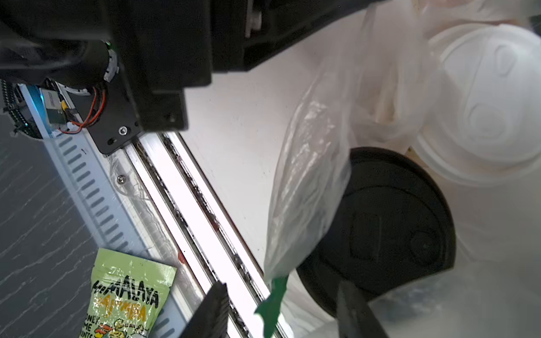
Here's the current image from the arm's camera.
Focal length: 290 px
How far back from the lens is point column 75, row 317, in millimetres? 334 millimetres.
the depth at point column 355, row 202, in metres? 0.150 metres.
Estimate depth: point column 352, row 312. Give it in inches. 3.3 inches.
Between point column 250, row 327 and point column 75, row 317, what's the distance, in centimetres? 18.4 centimetres.
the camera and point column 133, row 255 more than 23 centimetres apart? Yep.
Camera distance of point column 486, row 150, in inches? 5.8 inches.
